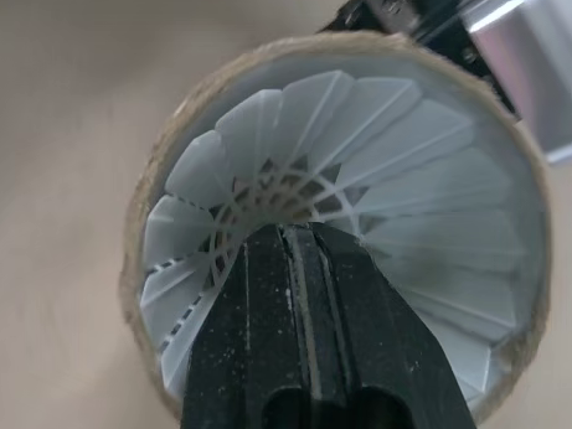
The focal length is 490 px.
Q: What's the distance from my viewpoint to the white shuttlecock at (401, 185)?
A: 10.6 cm.
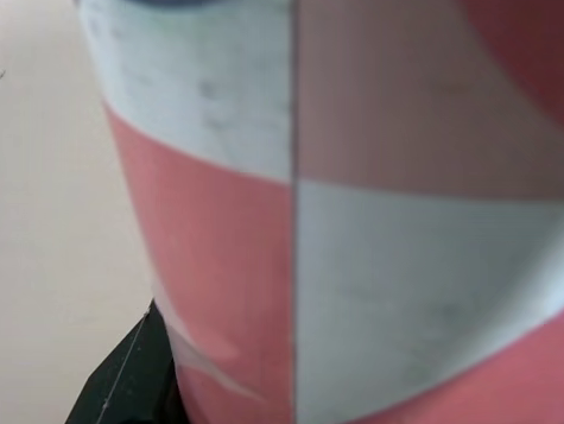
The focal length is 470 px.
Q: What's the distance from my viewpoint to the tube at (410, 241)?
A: 4.7 cm.
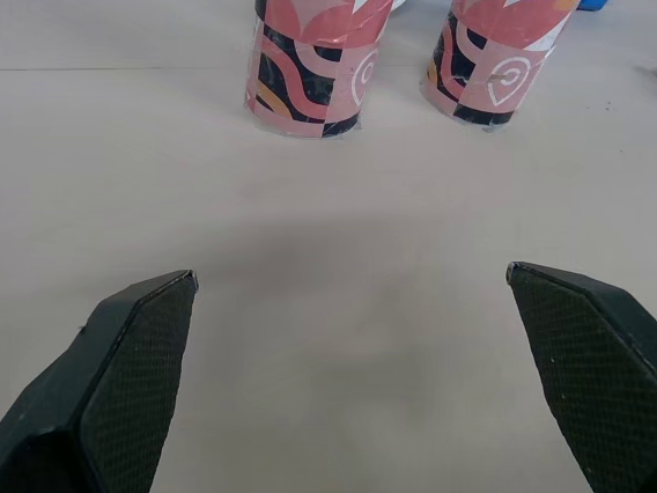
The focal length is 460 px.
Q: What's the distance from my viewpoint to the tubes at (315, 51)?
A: 20.6 cm.
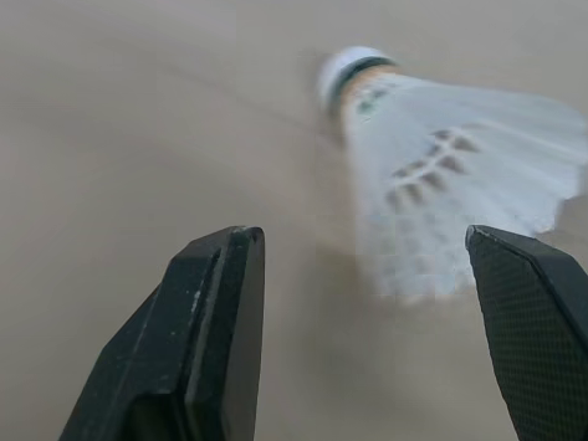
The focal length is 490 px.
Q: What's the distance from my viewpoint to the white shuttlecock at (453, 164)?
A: 17.7 cm.
